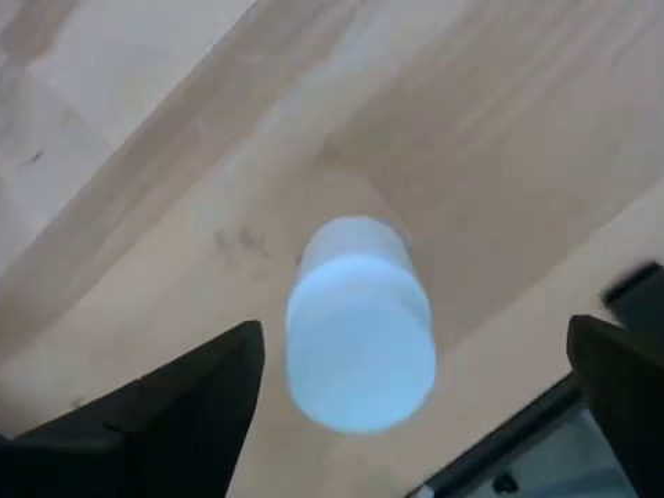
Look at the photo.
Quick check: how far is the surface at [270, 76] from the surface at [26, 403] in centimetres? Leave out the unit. 16.5
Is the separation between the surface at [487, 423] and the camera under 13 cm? no
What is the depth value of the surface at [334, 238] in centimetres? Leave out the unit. 14.3
